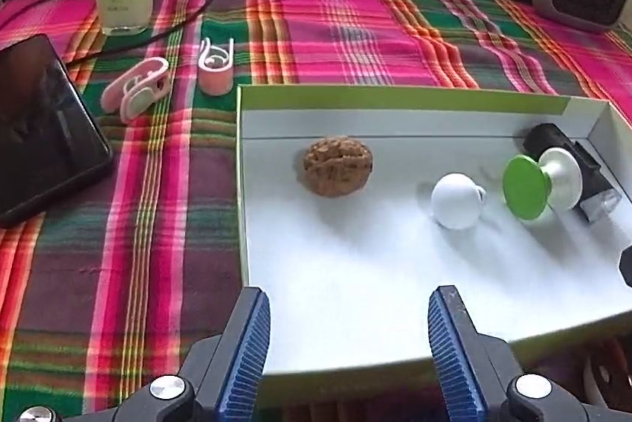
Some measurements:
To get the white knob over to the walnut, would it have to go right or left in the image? left
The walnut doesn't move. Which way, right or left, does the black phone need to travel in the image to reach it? right
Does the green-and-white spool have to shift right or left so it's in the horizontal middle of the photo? left
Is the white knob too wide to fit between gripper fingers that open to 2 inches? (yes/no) no
